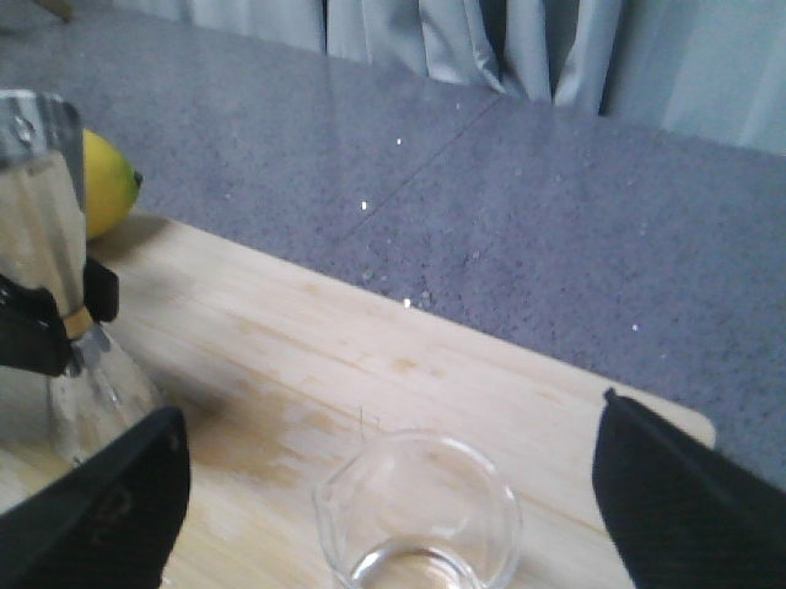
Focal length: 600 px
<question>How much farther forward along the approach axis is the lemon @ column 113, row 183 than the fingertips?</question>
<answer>8.1 inches</answer>
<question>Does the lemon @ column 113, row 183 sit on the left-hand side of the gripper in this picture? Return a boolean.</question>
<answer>true</answer>
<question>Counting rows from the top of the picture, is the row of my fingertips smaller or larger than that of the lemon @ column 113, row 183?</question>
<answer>larger</answer>
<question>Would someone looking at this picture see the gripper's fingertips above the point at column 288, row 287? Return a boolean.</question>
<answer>false</answer>
